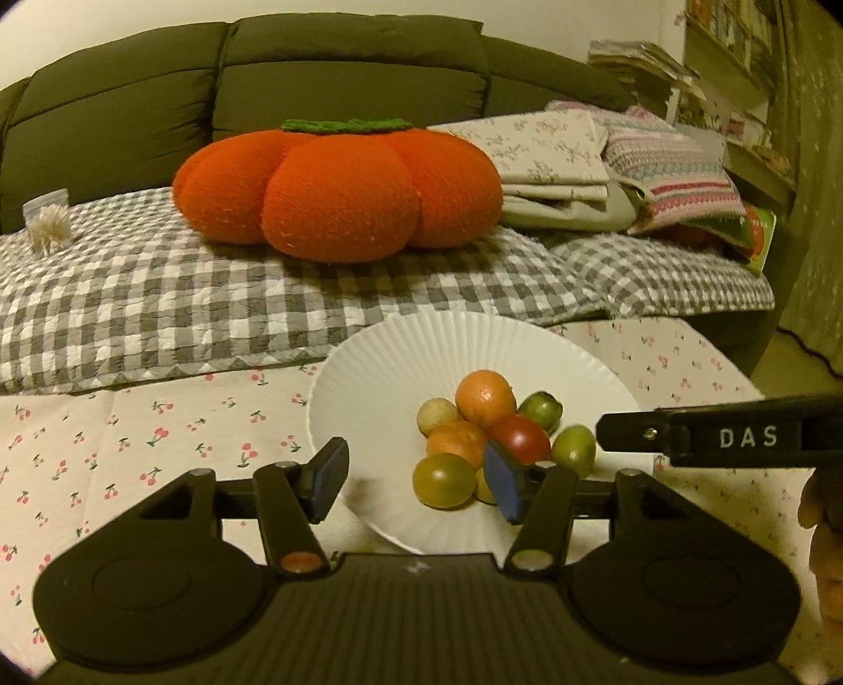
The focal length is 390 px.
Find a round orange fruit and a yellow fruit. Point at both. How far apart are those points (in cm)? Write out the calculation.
Round orange fruit: pixel (484, 398), depth ≈ 23.6 cm
Yellow fruit: pixel (437, 410), depth ≈ 23.7 cm
Offset in the image plane ≈ 2.9 cm
Depth offset = 23.7 − 23.6 = 0.1 cm
Total distance = √(offset in the image plane² + depth offset²) = √(2.9² + 0.1²) = 2.9 cm
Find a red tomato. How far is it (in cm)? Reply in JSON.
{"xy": [522, 436], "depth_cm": 21.4}
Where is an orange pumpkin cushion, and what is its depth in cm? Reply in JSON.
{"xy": [341, 198], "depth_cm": 27.2}
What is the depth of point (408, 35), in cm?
63.9
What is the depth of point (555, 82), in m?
0.77
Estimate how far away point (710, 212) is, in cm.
49.0
